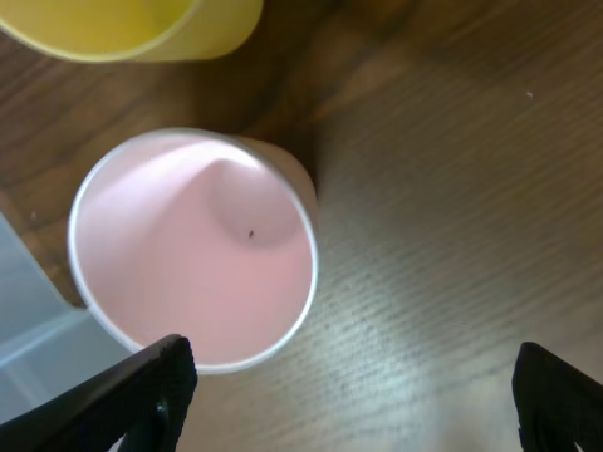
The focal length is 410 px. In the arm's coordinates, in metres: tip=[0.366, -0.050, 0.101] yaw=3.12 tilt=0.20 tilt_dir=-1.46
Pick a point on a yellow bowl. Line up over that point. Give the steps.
Yellow bowl: at (82, 30)
Spot straight below the gripper: (355, 241)
Error right in the image ~ -0.083 m
Error up in the image ~ 0.084 m
Image right, in the arm's axes = (cos(yaw), sin(yaw)) = (cos(3.12), sin(3.12)) = (-1.000, 0.022)
Image up, in the arm's axes = (-sin(yaw), cos(yaw)) = (-0.022, -1.000)
Move = error right * image right + error up * image up = -0.083 * (-1.000, 0.022) + 0.084 * (-0.022, -1.000) = (0.081, -0.086) m
Target = tip + move = (0.366, -0.050) + (0.081, -0.086) = (0.447, -0.136) m
Distance to move = sqrt(0.081**2 + (-0.086)**2) = 0.118 m
Lined up before the move (within 0.02 m)? 0.118 >= 0.02, so no
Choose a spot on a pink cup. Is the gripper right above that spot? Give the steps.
Pink cup: at (194, 252)
Spot straight below the gripper: (355, 241)
Error right in the image ~ -0.072 m
Error up in the image ~ 0.000 m
Image right, in the arm's axes = (cos(yaw), sin(yaw)) = (cos(3.12), sin(3.12)) = (-1.000, 0.022)
Image up, in the arm's axes = (-sin(yaw), cos(yaw)) = (-0.022, -1.000)
Move = error right * image right + error up * image up = -0.072 * (-1.000, 0.022) + 0.000 * (-0.022, -1.000) = (0.072, -0.002) m
Target = tip + move = (0.366, -0.050) + (0.072, -0.002) = (0.438, -0.052) m
Distance to move = sqrt(0.072**2 + (-0.002)**2) = 0.072 m
Lined up (within 0.02 m)? 0.072 >= 0.02, so no
